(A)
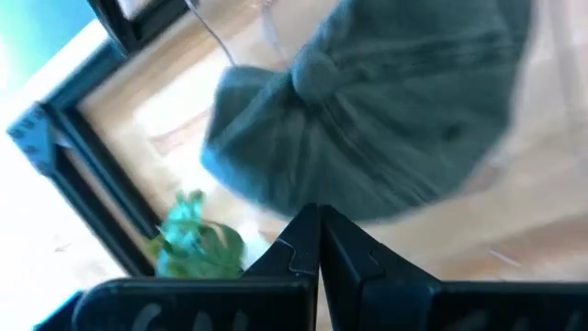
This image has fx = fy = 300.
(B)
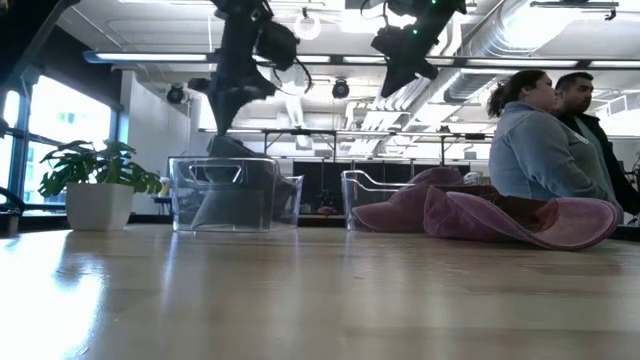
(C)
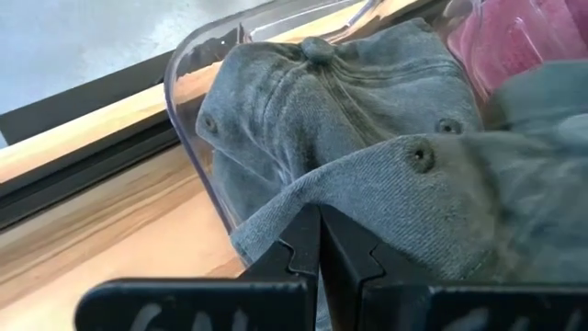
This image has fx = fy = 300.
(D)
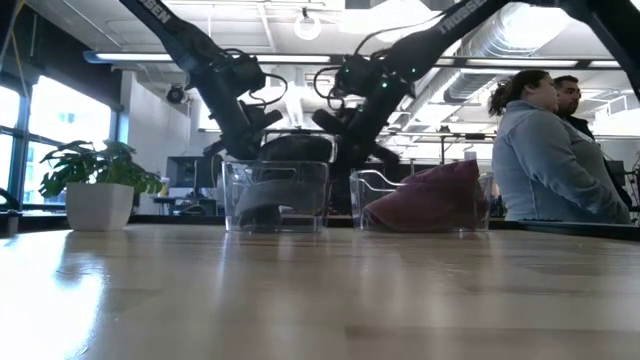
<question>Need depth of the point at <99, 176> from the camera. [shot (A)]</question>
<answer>32.5 cm.</answer>
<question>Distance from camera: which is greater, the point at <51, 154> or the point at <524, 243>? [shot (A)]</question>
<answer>The point at <51, 154>.</answer>
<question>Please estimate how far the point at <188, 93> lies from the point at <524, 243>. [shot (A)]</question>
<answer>34.9 cm.</answer>
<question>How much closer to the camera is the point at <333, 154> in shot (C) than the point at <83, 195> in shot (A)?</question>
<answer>22.6 cm.</answer>
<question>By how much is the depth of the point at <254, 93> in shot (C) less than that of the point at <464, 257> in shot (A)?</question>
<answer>17.1 cm.</answer>
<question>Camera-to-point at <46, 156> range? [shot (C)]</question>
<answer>17.7 cm.</answer>
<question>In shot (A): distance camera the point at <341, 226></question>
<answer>8.6 cm.</answer>
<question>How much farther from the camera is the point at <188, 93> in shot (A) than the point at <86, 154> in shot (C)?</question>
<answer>10.6 cm.</answer>
